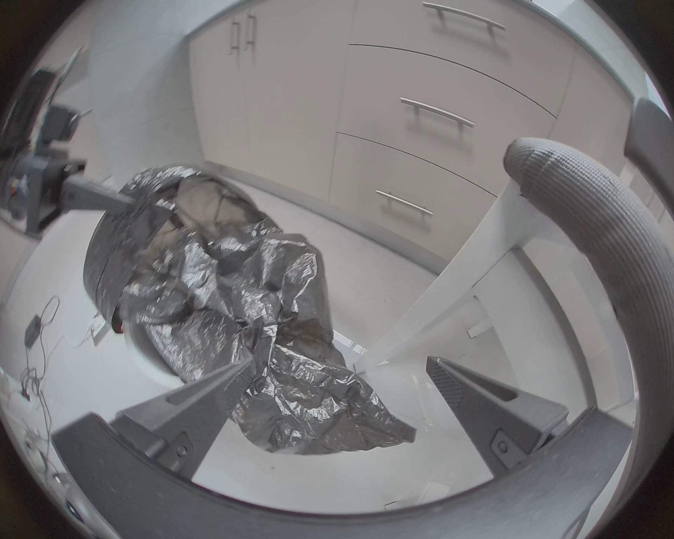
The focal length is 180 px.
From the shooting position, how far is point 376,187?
0.462 m

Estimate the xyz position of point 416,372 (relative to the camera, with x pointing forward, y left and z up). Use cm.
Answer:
(39.1, -19.8, -25.2)

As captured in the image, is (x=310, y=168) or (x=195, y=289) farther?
(x=310, y=168)

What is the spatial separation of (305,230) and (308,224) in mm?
40

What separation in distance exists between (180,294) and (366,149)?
47.5 centimetres

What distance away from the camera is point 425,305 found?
15.5 centimetres

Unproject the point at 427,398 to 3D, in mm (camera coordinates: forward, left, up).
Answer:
(350, -215, -305)

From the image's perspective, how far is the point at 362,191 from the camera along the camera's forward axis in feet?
1.614

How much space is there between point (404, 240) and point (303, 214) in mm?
394

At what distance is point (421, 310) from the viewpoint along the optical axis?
0.161m

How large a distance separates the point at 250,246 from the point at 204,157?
1.033 metres

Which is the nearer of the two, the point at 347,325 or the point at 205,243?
the point at 205,243

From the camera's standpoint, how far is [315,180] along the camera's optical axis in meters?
0.546

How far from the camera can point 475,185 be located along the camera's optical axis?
32.5 cm

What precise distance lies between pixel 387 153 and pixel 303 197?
399mm

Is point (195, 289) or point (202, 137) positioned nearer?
point (195, 289)

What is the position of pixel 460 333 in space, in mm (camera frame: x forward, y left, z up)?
(465, -372, -190)

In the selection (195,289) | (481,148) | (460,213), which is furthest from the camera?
(460,213)

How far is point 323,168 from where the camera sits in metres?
0.503

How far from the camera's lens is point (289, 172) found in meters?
0.573

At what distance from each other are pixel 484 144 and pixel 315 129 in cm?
41.9

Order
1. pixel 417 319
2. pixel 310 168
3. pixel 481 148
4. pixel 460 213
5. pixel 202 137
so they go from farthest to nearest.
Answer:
pixel 202 137 → pixel 310 168 → pixel 460 213 → pixel 481 148 → pixel 417 319

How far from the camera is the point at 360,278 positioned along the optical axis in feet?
1.784
